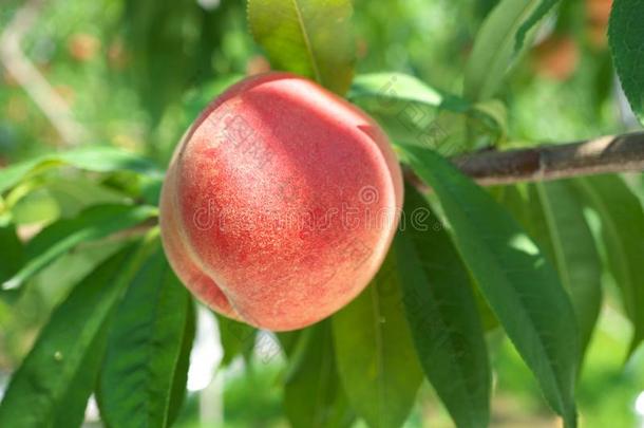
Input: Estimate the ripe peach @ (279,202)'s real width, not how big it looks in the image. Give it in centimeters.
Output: 7.3 centimeters
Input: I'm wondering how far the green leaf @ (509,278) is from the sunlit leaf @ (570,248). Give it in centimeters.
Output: 10.1 centimeters
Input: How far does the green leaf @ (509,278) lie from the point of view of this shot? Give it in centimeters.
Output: 44.2 centimeters
